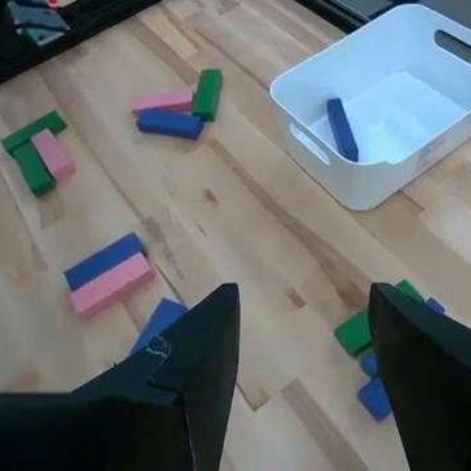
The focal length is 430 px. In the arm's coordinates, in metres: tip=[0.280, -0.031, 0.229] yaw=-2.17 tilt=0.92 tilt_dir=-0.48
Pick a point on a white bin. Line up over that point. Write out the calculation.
White bin: at (433, 111)
Going straight down, the gripper lands at: (340, 428)
Offset right in the image ≈ 0.125 m
Offset up in the image ≈ 0.308 m
Image right, in the arm's axes = (cos(yaw), sin(yaw)) = (cos(-2.17), sin(-2.17)) = (-0.564, -0.826)
Image up, in the arm's axes = (-sin(yaw), cos(yaw)) = (0.826, -0.564)
Move = offset right × image right + offset up × image up = 0.125 × (-0.564, -0.826) + 0.308 × (0.826, -0.564) = (0.184, -0.277) m
New position = tip + move = (0.280, -0.031) + (0.184, -0.277) = (0.464, -0.308) m
Length of the move = √(0.184² + (-0.277)²) = 0.333 m
Lined up already (within 0.02 m)? 0.333 ≥ 0.02, so no
